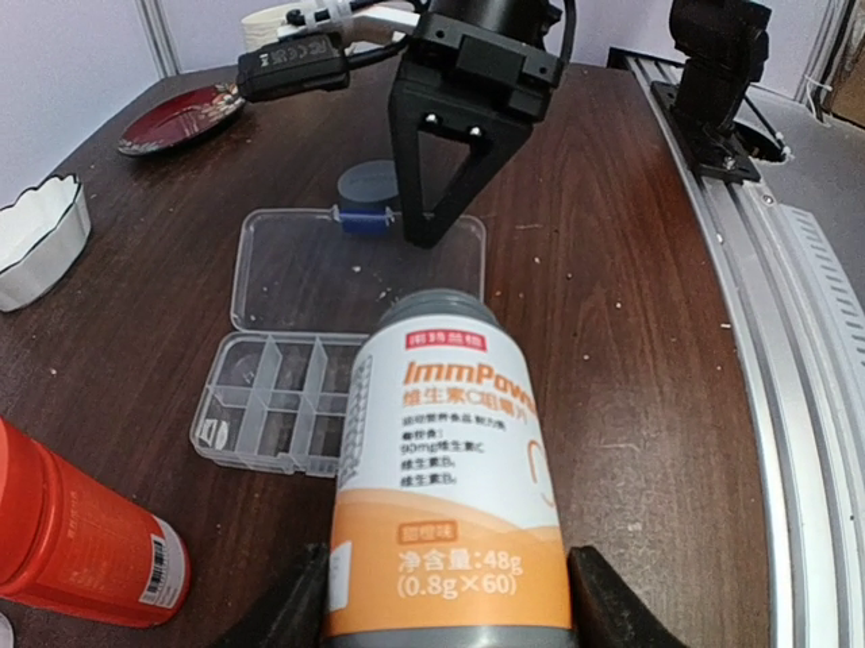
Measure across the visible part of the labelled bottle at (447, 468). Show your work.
True span ≈ 4.5 cm
Edges: (338, 468), (548, 468)
Apparent span = 548 - 338 = 210 px
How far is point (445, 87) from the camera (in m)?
0.180
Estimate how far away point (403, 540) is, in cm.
7.3
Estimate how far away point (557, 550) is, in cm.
8.0
